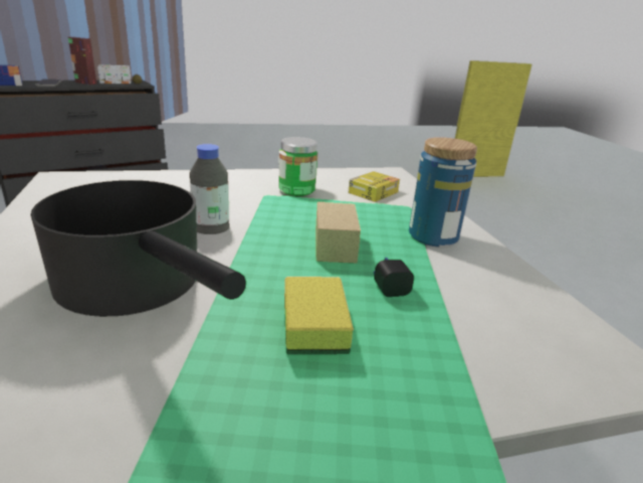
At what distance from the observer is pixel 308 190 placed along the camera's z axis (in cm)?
83.0

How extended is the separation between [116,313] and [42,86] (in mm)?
1784

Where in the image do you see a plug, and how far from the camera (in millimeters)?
(394,278), 535 millimeters

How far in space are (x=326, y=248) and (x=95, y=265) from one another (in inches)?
10.91

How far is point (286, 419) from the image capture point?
0.372m

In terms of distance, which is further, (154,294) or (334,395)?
(154,294)

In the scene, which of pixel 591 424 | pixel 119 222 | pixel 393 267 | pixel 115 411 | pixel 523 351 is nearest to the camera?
pixel 115 411

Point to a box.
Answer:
(337, 232)

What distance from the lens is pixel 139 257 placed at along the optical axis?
0.463m

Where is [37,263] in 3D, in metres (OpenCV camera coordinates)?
(-0.355, 0.027, 0.570)

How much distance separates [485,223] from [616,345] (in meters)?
2.412

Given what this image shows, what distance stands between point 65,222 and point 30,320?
13.2cm

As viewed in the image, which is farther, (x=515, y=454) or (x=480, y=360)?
(x=480, y=360)

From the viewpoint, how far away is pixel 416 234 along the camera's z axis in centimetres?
68.4

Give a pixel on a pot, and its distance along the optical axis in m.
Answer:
[124, 259], 0.456 m

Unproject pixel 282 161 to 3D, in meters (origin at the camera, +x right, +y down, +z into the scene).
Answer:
(-0.069, -0.142, 0.810)

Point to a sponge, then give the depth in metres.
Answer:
(316, 316), 0.448 metres

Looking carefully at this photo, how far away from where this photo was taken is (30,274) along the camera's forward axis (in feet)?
1.791

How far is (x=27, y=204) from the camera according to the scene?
0.727 m

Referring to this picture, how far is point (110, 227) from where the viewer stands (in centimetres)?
59.9

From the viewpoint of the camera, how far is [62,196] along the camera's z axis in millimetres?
539
